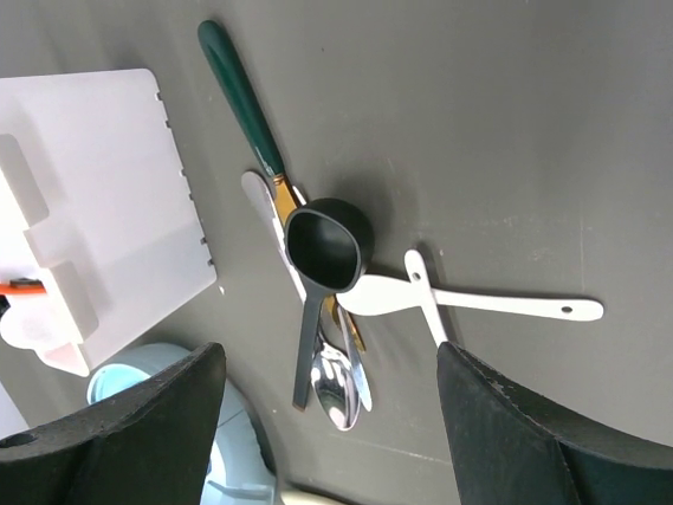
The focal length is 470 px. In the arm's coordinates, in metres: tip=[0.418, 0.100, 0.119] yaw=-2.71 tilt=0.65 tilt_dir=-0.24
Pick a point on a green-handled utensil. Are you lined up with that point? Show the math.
Green-handled utensil: at (238, 95)
Going straight down, the gripper lands at: (438, 245)
Offset right in the picture ≈ -0.109 m
Offset up in the picture ≈ 0.064 m
Picture right, in the arm's axes = (cos(yaw), sin(yaw)) = (cos(-2.71), sin(-2.71)) = (-0.908, -0.418)
Picture up, in the arm's axes = (-sin(yaw), cos(yaw)) = (0.418, -0.908)
Move = offset right × picture right + offset up × picture up = -0.109 × (-0.908, -0.418) + 0.064 × (0.418, -0.908) = (0.126, -0.013) m
Target = tip + move = (0.418, 0.100) + (0.126, -0.013) = (0.544, 0.087) m
Length of the move = √(0.126² + (-0.013)²) = 0.127 m
Lined up (within 0.02 m)? 0.127 ≥ 0.02, so no
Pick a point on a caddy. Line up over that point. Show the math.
Caddy: at (92, 202)
Going straight down, the gripper lands at: (438, 245)
Offset right in the picture ≈ -0.162 m
Offset up in the picture ≈ 0.014 m
Picture right, in the arm's axes = (cos(yaw), sin(yaw)) = (cos(-2.71), sin(-2.71)) = (-0.908, -0.418)
Picture up, in the arm's axes = (-sin(yaw), cos(yaw)) = (0.418, -0.908)
Move = offset right × picture right + offset up × picture up = -0.162 × (-0.908, -0.418) + 0.014 × (0.418, -0.908) = (0.153, 0.055) m
Target = tip + move = (0.418, 0.100) + (0.153, 0.055) = (0.571, 0.155) m
Length of the move = √(0.153² + 0.055²) = 0.163 m
Lined up before the move (within 0.02 m)? 0.163 ≥ 0.02, so no
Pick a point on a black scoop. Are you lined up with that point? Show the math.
Black scoop: at (330, 246)
Going straight down, the gripper lands at: (438, 245)
Offset right in the picture ≈ -0.053 m
Offset up in the picture ≈ -0.007 m
Picture right, in the arm's axes = (cos(yaw), sin(yaw)) = (cos(-2.71), sin(-2.71)) = (-0.908, -0.418)
Picture up, in the arm's axes = (-sin(yaw), cos(yaw)) = (0.418, -0.908)
Move = offset right × picture right + offset up × picture up = -0.053 × (-0.908, -0.418) + (-0.007) × (0.418, -0.908) = (0.045, 0.029) m
Target = tip + move = (0.418, 0.100) + (0.045, 0.029) = (0.463, 0.129) m
Length of the move = √(0.045² + 0.029²) = 0.054 m
Lined up (within 0.02 m)? 0.054 ≥ 0.02, so no
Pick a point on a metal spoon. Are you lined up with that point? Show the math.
Metal spoon: at (338, 390)
Going straight down, the gripper lands at: (438, 245)
Offset right in the picture ≈ -0.050 m
Offset up in the picture ≈ -0.106 m
Picture right, in the arm's axes = (cos(yaw), sin(yaw)) = (cos(-2.71), sin(-2.71)) = (-0.908, -0.418)
Picture up, in the arm's axes = (-sin(yaw), cos(yaw)) = (0.418, -0.908)
Move = offset right × picture right + offset up × picture up = -0.050 × (-0.908, -0.418) + (-0.106) × (0.418, -0.908) = (0.001, 0.117) m
Target = tip + move = (0.418, 0.100) + (0.001, 0.117) = (0.419, 0.217) m
Length of the move = √(0.001² + 0.117²) = 0.117 m
Lined up (within 0.02 m)? 0.117 ≥ 0.02, so no
